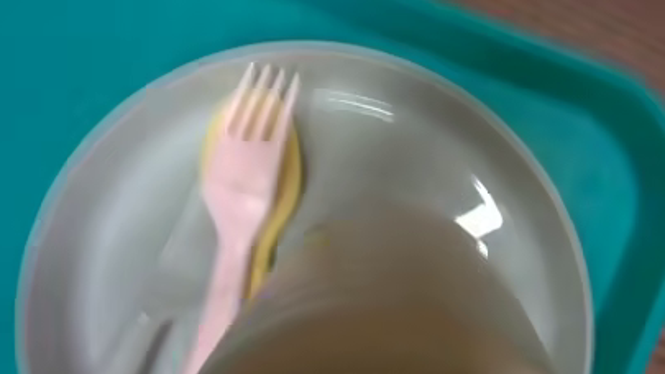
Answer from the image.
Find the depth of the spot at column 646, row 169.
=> Roughly 0.171 m.
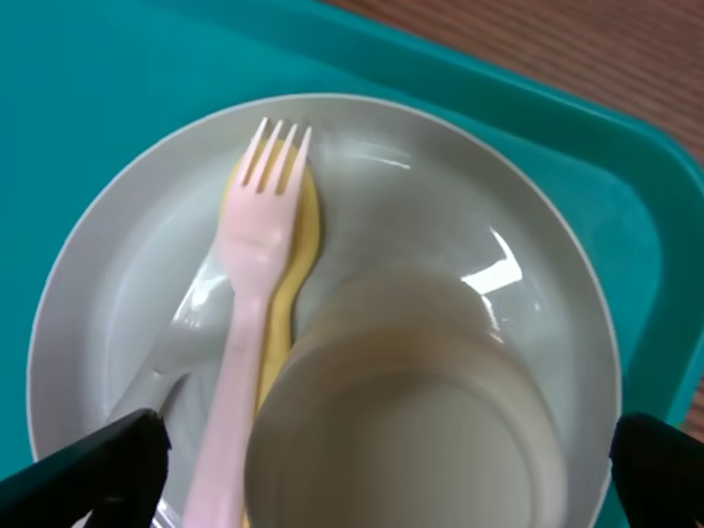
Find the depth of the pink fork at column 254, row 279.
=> Roughly 0.155 m.
